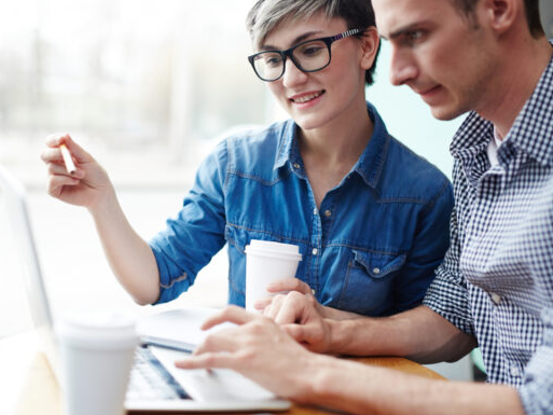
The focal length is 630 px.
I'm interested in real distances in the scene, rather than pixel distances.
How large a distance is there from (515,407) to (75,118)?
2.69m

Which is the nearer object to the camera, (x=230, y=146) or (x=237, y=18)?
(x=230, y=146)

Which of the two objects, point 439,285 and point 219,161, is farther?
point 219,161

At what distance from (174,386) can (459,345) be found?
29.2 inches

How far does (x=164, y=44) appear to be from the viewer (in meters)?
3.31

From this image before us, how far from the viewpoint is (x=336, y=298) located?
1.56 metres

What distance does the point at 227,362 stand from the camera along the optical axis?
92 centimetres

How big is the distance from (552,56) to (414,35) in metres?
0.26

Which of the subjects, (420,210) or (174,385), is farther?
(420,210)

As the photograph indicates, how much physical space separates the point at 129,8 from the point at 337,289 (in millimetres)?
2173

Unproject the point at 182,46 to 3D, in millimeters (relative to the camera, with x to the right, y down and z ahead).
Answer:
(-508, -870, 3370)

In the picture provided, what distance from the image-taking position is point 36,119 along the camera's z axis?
9.54 feet

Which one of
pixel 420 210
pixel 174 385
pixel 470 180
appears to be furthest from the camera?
pixel 420 210

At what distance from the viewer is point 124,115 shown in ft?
10.7

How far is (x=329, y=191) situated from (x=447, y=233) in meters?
0.32

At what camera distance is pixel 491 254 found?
1170 millimetres

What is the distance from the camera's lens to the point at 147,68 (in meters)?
3.30

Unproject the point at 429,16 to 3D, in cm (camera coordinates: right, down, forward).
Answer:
(28, -34, 113)

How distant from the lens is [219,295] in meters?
3.44

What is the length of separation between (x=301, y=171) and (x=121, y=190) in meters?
1.93

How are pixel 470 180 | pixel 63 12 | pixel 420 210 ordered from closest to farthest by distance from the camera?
pixel 470 180
pixel 420 210
pixel 63 12

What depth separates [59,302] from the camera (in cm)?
303

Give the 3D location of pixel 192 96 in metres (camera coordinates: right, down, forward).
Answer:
(-0.47, -0.62, 3.49)
